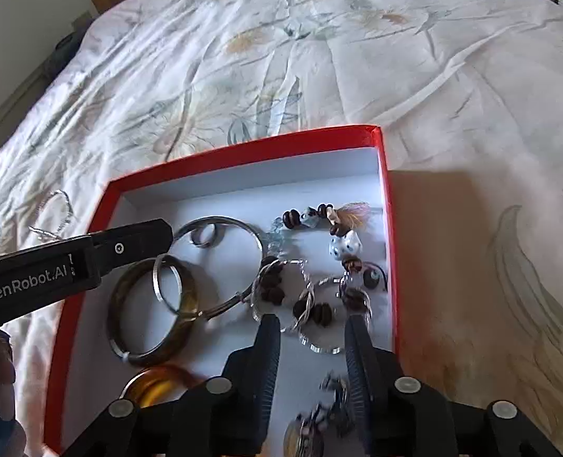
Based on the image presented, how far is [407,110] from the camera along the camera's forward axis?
206 mm

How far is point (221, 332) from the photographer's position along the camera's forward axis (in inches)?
6.69

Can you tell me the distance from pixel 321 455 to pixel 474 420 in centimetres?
8.2

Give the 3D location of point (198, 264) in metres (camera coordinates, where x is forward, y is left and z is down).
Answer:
(0.199, 0.052, 0.023)

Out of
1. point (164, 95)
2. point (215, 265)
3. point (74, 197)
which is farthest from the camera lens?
point (164, 95)

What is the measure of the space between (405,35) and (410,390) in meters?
0.331

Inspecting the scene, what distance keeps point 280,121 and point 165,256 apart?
133mm

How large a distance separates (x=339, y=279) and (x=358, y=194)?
5.2cm

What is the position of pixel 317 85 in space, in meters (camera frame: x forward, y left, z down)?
(0.259, -0.029, -0.124)

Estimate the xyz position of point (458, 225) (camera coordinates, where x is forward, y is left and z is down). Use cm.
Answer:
(15.4, -9.4, -0.2)

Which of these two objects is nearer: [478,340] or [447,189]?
[478,340]

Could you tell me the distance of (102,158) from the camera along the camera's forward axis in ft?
1.065

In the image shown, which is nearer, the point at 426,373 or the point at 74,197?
the point at 426,373

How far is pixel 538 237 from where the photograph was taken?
0.132 m

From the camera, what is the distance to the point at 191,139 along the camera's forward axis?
27.5 centimetres

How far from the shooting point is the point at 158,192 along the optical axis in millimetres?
230

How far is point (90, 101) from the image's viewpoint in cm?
44.2

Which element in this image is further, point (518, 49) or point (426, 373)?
point (518, 49)

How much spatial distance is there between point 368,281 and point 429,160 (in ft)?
0.288

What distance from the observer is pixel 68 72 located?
962 mm

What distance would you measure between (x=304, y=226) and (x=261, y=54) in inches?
10.57

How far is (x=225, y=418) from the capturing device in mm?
69

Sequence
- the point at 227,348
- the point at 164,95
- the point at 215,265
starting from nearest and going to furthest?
the point at 227,348, the point at 215,265, the point at 164,95
